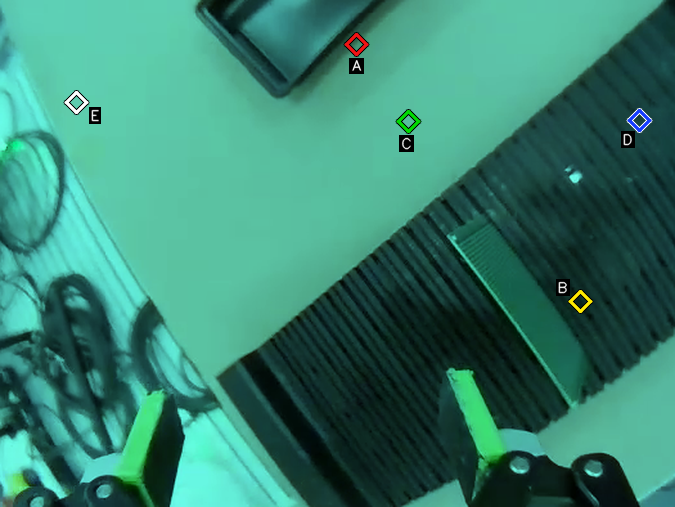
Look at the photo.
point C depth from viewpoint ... 33.7 centimeters.
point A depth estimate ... 34.5 centimeters.
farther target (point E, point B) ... Point E.
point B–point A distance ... 25.4 centimeters.
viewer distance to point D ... 25.7 centimeters.
